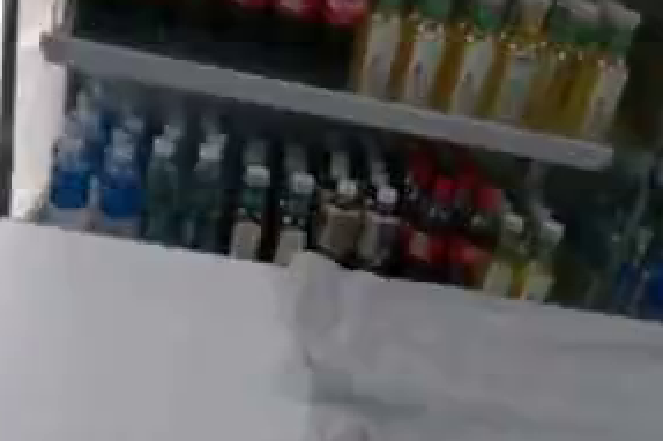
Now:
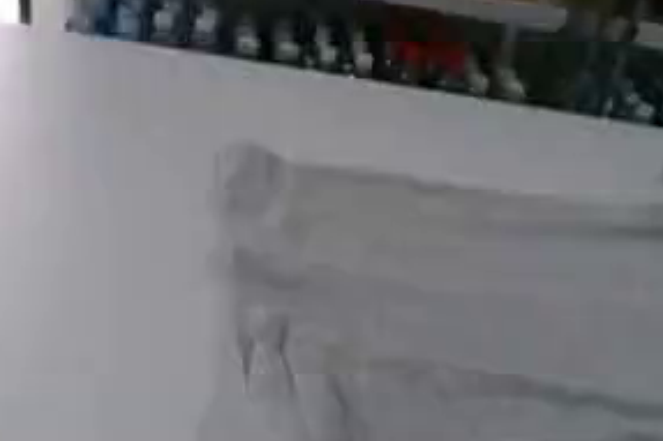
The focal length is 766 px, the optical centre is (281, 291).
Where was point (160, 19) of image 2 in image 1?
[160, 147]
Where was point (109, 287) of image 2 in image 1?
out of view
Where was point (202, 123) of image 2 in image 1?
[242, 398]
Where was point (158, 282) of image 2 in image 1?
out of view
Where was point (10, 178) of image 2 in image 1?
out of view
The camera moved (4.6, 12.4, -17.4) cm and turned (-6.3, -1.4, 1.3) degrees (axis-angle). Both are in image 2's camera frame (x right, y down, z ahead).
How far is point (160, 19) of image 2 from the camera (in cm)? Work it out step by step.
Same point in image 1: (160, 147)
Lens distortion: small
Without the rotation = (160, 147) rotated by (6.3, 1.4, -1.3) degrees = (172, 61)
Parallax in y = 61 - 19 = 42 px
Pixels from centre = 61 - 291 = -230 px
Depth = (focal length * move down - pixels from centre * move ahead) / parallax = (766 * 12.4 - (-230) * (-17.4)) / 42 = (9498.4 - 4002) / 42 = 5496.4 / 42 = 130.9 cm
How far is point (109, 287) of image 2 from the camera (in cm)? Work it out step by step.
Same point in image 1: out of view, so can't triangulate
Depth ≈ 35.3 cm
